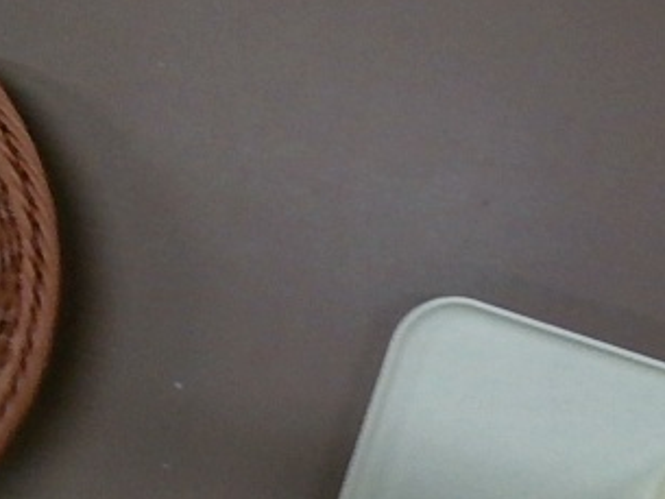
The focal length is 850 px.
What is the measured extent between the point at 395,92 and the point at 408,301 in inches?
4.38

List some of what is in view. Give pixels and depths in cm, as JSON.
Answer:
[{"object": "tray", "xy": [498, 491], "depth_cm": 42.7}]

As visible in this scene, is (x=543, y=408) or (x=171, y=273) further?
(x=171, y=273)

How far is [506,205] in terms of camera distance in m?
0.44

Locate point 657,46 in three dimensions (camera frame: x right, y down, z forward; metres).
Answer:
(0.171, -0.107, 0.437)

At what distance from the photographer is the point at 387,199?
0.45 metres

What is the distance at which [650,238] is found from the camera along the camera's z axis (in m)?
0.43

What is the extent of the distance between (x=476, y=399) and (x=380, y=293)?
75mm

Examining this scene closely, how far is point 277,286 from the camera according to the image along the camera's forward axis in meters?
0.45

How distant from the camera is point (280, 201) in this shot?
0.45 m

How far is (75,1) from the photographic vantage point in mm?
476

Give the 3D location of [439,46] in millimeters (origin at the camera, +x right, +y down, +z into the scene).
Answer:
(57, -107, 451)

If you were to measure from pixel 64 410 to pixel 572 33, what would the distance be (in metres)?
0.34

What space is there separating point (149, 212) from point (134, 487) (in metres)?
0.15

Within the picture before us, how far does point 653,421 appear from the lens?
420 mm

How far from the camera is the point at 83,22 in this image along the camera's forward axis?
0.47m

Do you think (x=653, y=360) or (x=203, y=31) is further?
(x=203, y=31)
